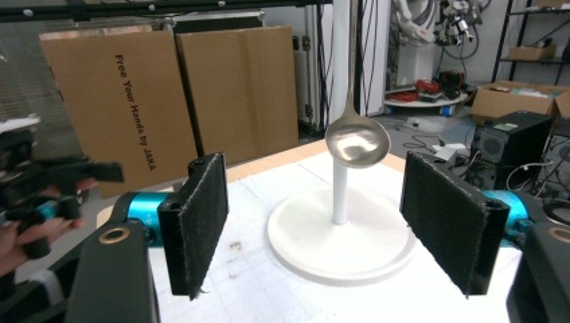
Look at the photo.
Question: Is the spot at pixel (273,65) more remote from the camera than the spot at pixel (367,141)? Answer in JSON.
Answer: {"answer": true}

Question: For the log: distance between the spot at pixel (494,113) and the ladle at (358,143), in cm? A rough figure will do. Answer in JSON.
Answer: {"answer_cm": 268}

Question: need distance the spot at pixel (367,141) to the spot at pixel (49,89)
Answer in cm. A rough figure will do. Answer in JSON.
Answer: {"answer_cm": 266}

